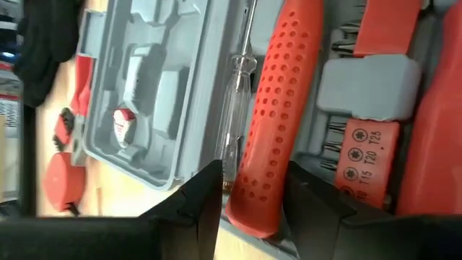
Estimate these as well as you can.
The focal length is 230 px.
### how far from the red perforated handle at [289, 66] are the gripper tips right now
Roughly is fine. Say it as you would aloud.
Five centimetres

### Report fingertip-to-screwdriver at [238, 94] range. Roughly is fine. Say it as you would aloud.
Four centimetres

